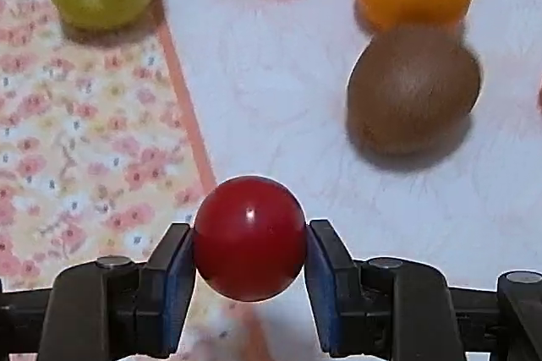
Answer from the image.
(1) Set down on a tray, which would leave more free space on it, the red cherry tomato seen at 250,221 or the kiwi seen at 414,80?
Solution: the red cherry tomato
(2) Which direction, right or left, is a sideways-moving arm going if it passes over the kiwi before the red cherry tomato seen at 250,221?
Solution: left
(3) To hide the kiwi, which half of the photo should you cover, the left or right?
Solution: right
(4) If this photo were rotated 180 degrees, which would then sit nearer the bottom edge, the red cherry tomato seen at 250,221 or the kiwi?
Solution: the kiwi
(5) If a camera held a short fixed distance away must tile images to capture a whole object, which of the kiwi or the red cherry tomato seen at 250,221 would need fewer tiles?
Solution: the red cherry tomato
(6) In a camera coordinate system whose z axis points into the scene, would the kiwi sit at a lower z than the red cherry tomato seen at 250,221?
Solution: no
